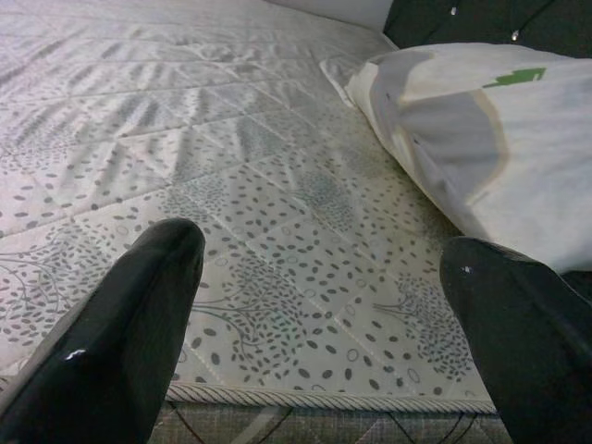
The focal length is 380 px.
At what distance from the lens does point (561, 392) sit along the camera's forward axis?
0.199 feet

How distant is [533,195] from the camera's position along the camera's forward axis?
0.263 m

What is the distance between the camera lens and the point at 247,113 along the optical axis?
21.13 inches

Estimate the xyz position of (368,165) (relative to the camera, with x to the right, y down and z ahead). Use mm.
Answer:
(92, -80, 522)

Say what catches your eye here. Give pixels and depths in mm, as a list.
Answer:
- pillow [480, 138]: 330 mm

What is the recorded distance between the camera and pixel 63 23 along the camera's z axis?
2.003 ft

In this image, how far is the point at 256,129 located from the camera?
1.653 ft

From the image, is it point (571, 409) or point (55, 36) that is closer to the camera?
point (571, 409)

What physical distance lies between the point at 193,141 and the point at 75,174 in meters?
0.135

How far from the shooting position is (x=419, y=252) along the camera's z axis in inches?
15.61

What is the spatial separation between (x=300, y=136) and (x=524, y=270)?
473mm

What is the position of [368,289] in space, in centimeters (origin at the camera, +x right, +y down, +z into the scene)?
(5.8, 5.8, 33.0)

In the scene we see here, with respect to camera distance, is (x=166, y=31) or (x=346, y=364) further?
(x=166, y=31)

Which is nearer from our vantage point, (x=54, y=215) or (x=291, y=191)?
(x=54, y=215)

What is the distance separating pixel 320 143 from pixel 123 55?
1.103 feet

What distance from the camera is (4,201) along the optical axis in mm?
293

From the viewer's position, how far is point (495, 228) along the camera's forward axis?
0.923 ft

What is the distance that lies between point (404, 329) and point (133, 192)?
26.4cm
